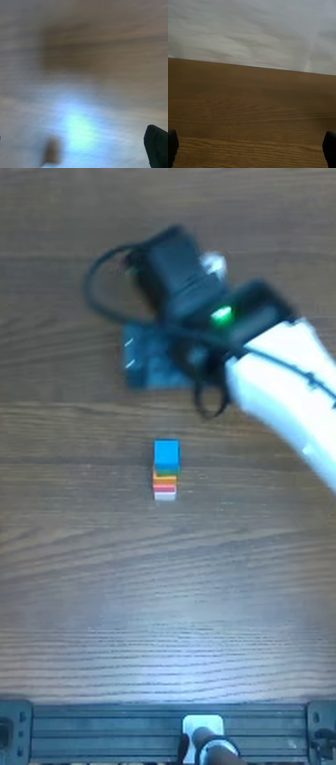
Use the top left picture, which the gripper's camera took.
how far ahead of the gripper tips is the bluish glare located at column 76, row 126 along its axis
10.4 centimetres forward.
